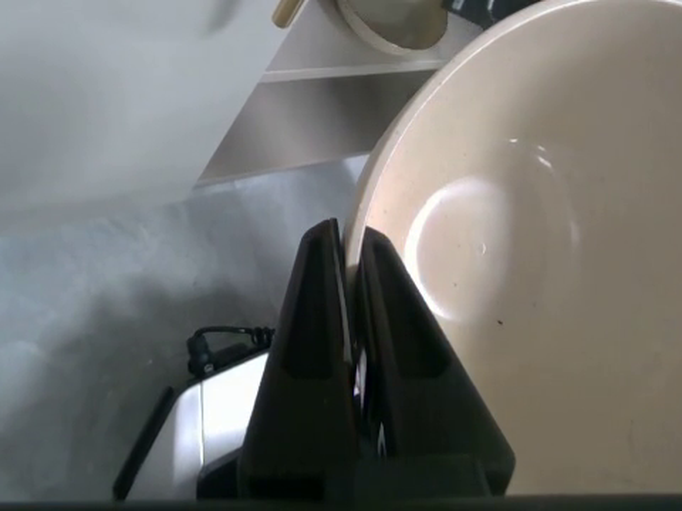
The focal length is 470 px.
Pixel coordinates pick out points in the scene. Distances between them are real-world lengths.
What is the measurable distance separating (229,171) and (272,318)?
0.271 meters

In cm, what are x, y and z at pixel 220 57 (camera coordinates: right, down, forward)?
(-8.5, -14.0, 32.4)

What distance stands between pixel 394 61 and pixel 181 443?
0.484 metres

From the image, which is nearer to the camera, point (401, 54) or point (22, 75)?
point (22, 75)

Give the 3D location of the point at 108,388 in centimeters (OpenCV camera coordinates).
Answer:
(-34.4, 19.7, 66.0)

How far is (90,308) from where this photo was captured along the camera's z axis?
26.38 inches

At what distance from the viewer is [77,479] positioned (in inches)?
24.26

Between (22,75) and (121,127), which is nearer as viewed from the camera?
(22,75)

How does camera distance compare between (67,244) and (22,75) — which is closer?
(22,75)

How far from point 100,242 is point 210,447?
385mm

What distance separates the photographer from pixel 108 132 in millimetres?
376

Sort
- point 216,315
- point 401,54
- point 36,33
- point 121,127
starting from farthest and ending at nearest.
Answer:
point 216,315
point 401,54
point 121,127
point 36,33

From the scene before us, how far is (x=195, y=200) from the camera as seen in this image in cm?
79.7

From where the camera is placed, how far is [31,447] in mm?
596

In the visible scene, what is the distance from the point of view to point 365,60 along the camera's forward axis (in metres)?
0.507

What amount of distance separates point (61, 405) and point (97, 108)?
48.6cm

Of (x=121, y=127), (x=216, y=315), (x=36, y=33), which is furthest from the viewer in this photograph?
(x=216, y=315)

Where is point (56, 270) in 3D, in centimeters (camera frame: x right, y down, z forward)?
(-42.1, 2.2, 65.6)

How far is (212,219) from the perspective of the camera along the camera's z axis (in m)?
0.806

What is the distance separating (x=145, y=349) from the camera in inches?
27.52

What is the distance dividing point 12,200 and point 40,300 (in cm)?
24.7

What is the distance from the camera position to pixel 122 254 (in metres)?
0.712

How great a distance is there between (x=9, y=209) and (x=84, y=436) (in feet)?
1.143
